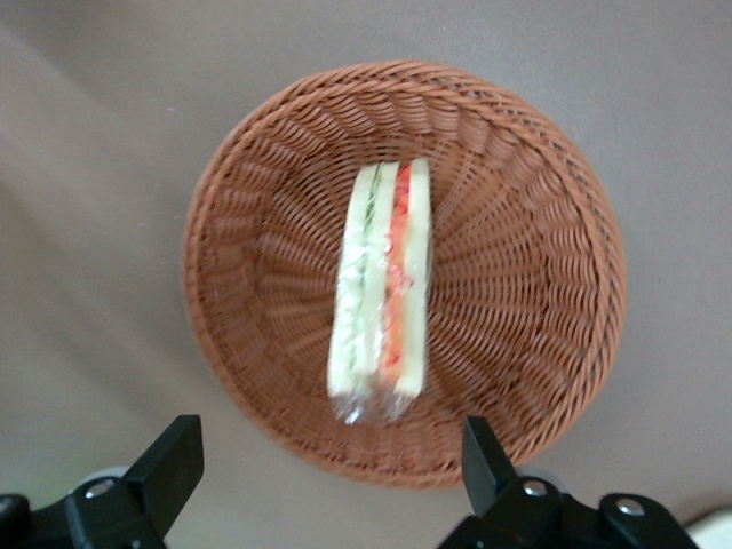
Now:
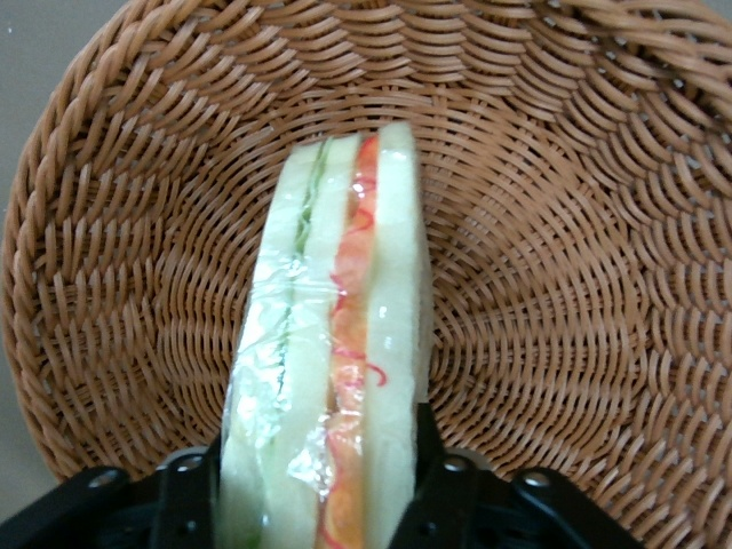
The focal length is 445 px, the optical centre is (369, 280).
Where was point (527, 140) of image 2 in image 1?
[468, 164]
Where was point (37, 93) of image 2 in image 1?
[183, 141]
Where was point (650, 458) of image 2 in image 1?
[546, 346]
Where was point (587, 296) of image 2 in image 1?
[507, 253]
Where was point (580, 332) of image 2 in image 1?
[505, 274]
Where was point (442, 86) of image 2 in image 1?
[419, 135]
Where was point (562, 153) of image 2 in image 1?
[489, 170]
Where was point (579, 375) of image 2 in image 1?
[507, 300]
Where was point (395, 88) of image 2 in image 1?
[392, 136]
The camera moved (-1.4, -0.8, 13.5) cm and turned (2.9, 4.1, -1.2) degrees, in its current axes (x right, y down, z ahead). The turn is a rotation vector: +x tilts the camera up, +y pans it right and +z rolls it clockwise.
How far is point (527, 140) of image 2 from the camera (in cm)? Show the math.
Match in image 1: (468, 164)
Lens distortion: small
Corrected for the turn = (468, 164) rotated by (-2.9, -4.1, 1.2) degrees = (436, 191)
Shift in x = 436 - 527 = -91 px
Pixels from centre = 436 - 369 = 67 px
Depth = (focal length · move right - pixels from centre · move ahead) / shift = (445 · (-1.4) - 67 · 13.5) / (-91) = (-623 - 904.5) / (-91) = -1527.5 / (-91) = 16.8 cm
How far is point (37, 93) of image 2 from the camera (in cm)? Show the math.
Match in image 1: (183, 141)
Lens distortion: small
Corrected for the turn = (183, 141) rotated by (-2.9, -4.1, 1.2) degrees = (150, 157)
Shift in x = 150 - 37 = 113 px
Pixels from centre = 150 - 369 = -219 px
Depth = (focal length · move right - pixels from centre · move ahead) / shift = (445 · (-1.4) - (-219) · 13.5) / 113 = (-623 - (-2956.5)) / 113 = 2333.5 / 113 = 20.7 cm
